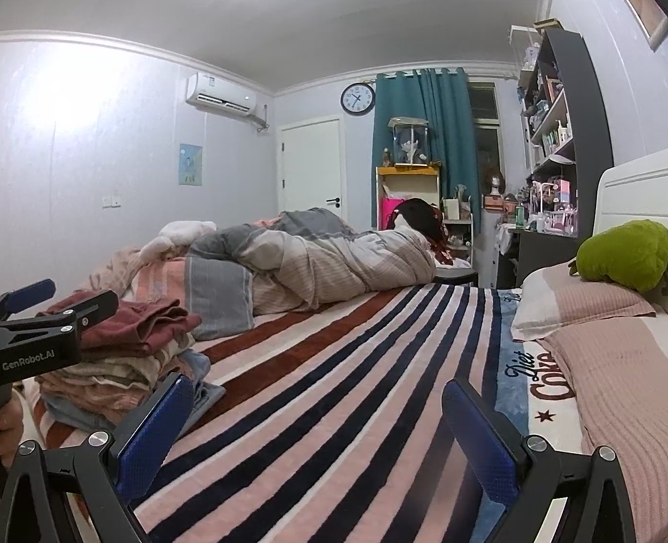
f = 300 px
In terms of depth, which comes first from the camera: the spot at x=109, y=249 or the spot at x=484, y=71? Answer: spot at x=109, y=249
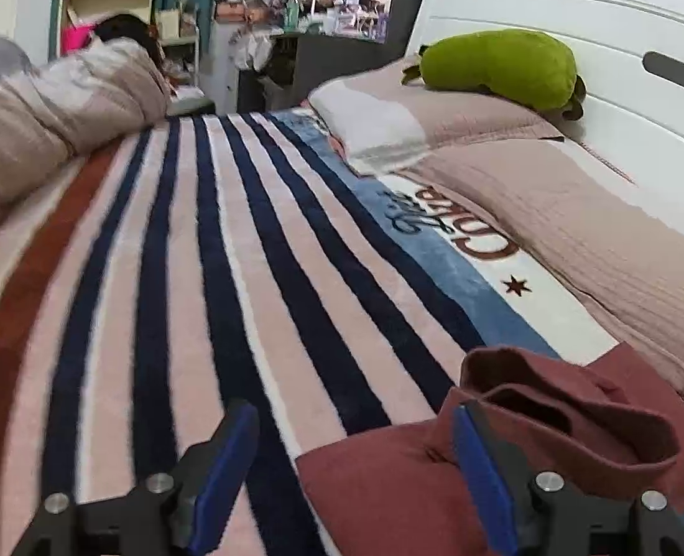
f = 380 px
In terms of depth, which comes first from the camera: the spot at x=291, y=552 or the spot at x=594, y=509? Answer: spot at x=594, y=509
